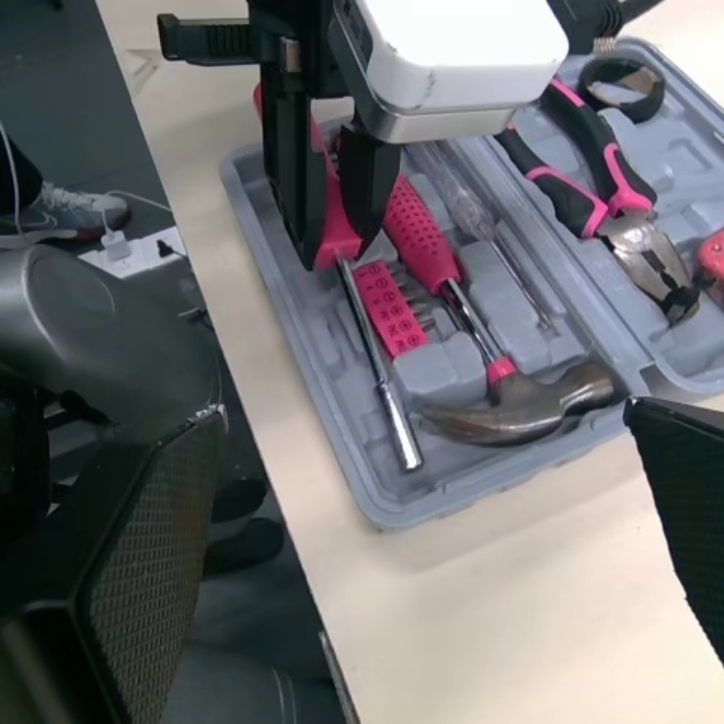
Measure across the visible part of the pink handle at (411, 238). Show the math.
True size ≈ 2.1 cm
Edges: (397, 247), (436, 223)
Size in the image = √((436 - 397)² + (247 - 223)²) = 46 px
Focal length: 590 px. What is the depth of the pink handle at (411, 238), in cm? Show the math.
Distance from the camera = focal length × true size / size in the image = 590 × 2.1 / 46 = 26.9 cm
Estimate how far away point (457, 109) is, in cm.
13.1
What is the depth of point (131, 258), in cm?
112.9
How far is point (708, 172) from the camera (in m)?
0.287
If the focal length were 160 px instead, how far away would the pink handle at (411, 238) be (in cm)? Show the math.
Distance from the camera = focal length × true size / size in the image = 160 × 2.1 / 46 = 7.3 cm
